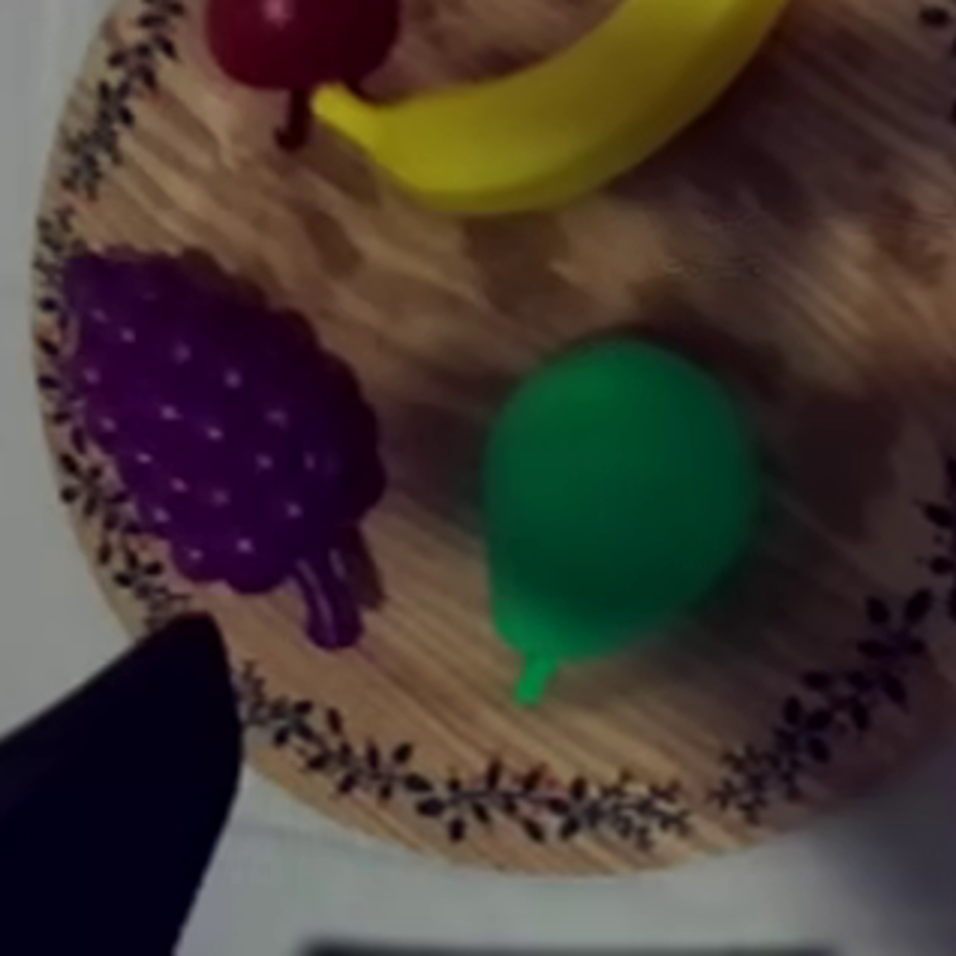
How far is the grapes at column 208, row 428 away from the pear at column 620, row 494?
It's about 104 millimeters.
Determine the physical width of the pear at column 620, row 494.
Around 64 millimeters across.
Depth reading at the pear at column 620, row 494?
Around 244 millimeters.
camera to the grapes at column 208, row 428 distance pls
Maybe 269 millimeters.
